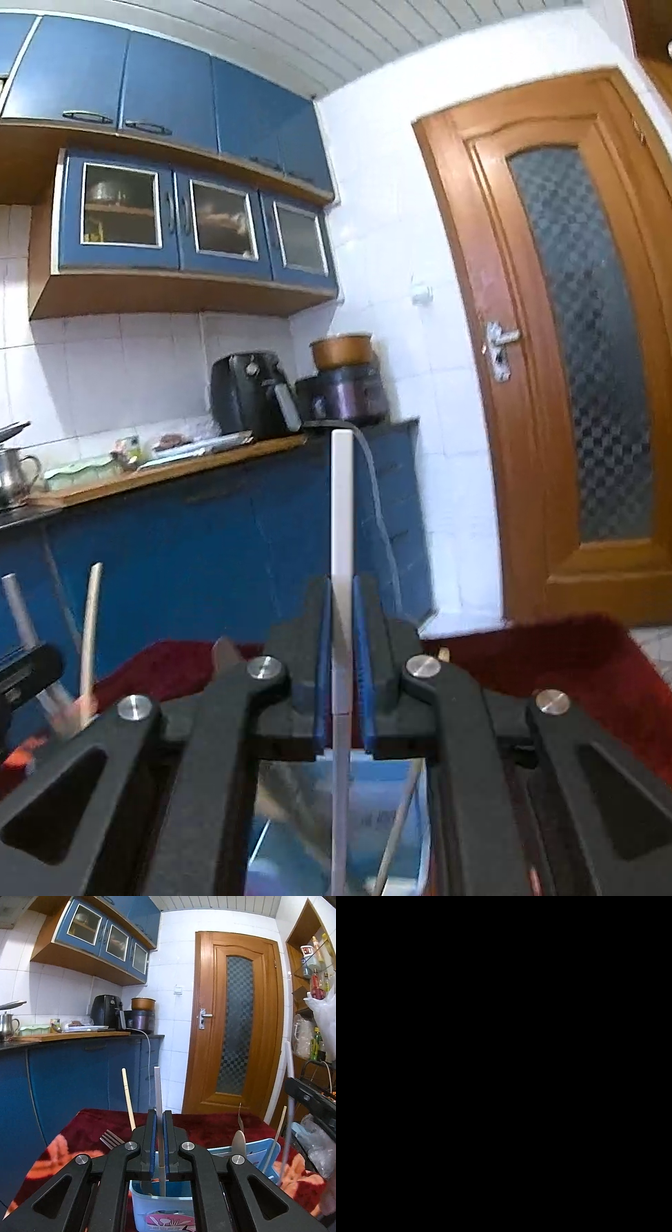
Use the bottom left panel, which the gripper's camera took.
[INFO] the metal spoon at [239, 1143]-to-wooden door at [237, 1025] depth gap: 111.5 cm
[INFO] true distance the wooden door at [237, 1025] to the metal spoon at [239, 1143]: 130.1 cm
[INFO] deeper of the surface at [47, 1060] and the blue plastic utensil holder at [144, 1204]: the surface at [47, 1060]
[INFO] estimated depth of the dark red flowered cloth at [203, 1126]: 39.6 cm
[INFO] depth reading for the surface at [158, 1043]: 153.1 cm
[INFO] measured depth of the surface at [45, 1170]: 16.6 cm
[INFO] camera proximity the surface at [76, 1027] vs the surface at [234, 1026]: the surface at [76, 1027]
